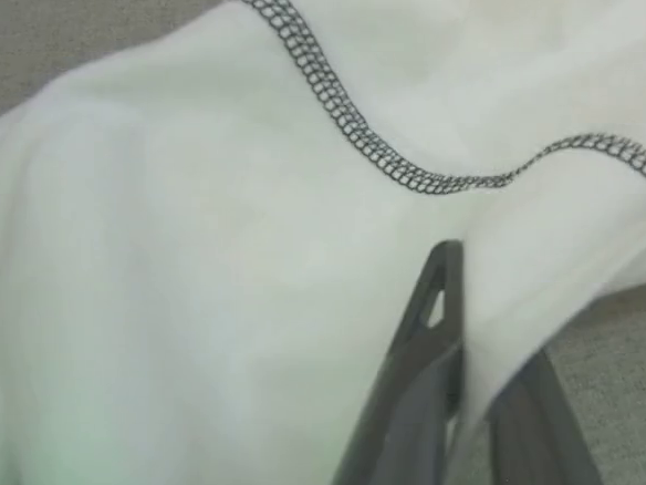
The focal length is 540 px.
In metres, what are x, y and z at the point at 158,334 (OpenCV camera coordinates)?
(-0.034, 0.019, 0.125)

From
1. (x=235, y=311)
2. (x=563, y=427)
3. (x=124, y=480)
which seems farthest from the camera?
(x=235, y=311)

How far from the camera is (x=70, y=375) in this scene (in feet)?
0.374

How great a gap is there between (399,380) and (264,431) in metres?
0.063

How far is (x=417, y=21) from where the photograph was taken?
0.154 metres

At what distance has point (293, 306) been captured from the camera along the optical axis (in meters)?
0.138

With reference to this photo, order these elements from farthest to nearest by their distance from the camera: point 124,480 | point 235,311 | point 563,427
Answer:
point 235,311 → point 124,480 → point 563,427

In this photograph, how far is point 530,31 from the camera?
0.165 m

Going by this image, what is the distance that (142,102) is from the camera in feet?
0.449

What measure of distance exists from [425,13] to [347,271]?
3.16 inches

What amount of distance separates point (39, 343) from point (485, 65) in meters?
0.136

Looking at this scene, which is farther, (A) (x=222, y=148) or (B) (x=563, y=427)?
(A) (x=222, y=148)

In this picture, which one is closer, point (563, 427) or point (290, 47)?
point (563, 427)

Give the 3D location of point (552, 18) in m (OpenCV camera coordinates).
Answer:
(0.075, -0.075, 0.166)

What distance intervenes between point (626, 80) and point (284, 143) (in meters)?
0.111

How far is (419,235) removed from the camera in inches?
5.56

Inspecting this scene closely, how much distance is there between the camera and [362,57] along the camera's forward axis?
0.493ft

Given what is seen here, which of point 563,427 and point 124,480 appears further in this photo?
point 124,480

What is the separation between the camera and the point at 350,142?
152 mm

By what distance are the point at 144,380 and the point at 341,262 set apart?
51 millimetres

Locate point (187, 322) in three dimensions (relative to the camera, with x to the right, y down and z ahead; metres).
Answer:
(-0.029, 0.018, 0.130)

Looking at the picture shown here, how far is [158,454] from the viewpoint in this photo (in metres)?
0.118

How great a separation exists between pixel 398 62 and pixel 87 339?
0.344 ft
